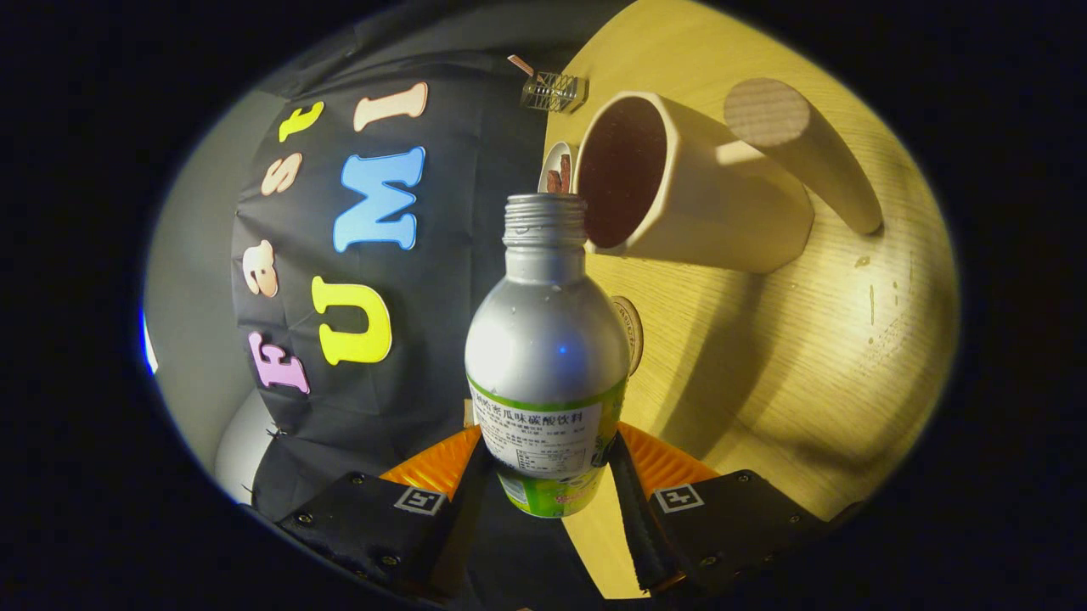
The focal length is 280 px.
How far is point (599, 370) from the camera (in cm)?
8.9
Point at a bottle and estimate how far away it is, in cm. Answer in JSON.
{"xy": [545, 349], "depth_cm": 8.4}
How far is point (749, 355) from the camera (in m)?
0.159
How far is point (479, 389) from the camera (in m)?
0.095
